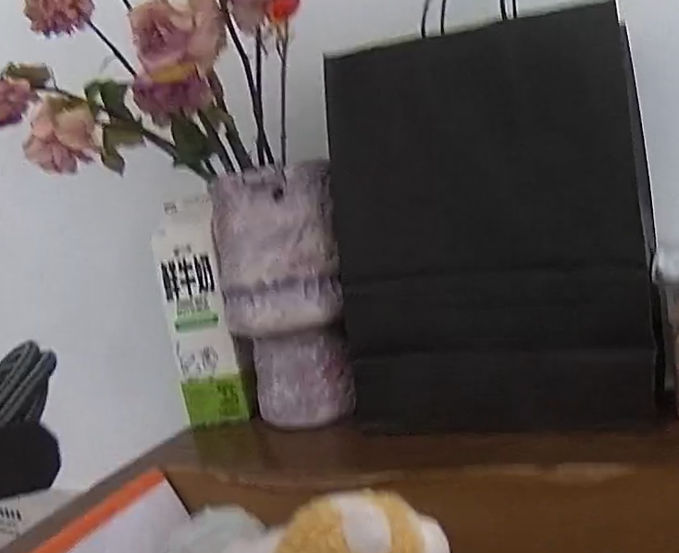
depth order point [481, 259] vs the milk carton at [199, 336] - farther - The milk carton at [199, 336]
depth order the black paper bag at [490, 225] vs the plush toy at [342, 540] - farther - The black paper bag
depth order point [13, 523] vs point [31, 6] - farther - Point [13, 523]
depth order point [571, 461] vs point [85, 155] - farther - Point [85, 155]
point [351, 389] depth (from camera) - 64.3 centimeters
